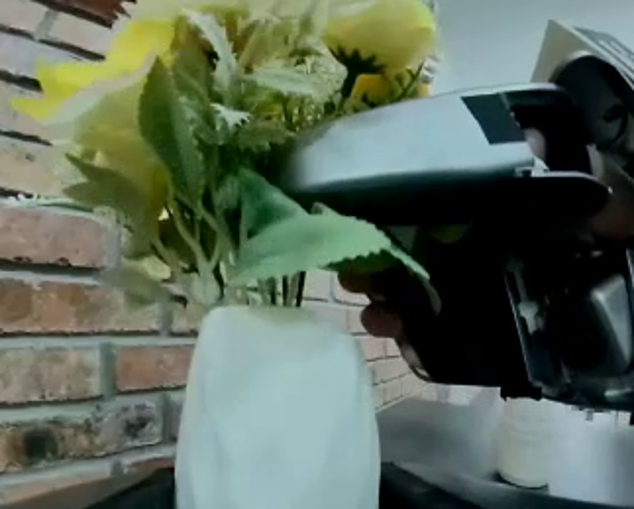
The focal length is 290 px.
Point (318, 397) lies at roughly 65 mm from the camera.
The camera's distance to point (156, 313) is greater than its distance to point (77, 266) by 53 mm.
Point (67, 451) sits 168 mm from the camera.
